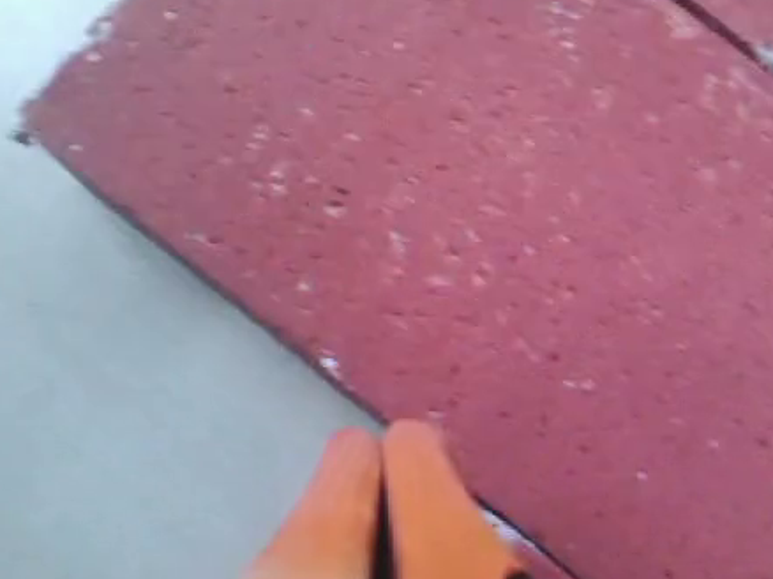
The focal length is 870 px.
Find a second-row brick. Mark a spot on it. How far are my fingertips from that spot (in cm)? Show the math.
Where the fingertips would meet: pixel (386, 493), depth ≈ 12.0 cm
Second-row brick: pixel (572, 230), depth ≈ 19.2 cm
Forward = object depth - fingertip depth = 19.2 - 12.0 = 7.2 cm
Right of the fingertips ≈ 4.1 cm
Down from the fingertips ≈ -3.9 cm
Total distance = √(forward² + right² + down²) = √(7.2² + 4.1² + (-3.9)²) = 9.2 cm
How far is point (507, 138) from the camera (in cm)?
19.4
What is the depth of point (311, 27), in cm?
19.6
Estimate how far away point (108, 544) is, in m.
0.217
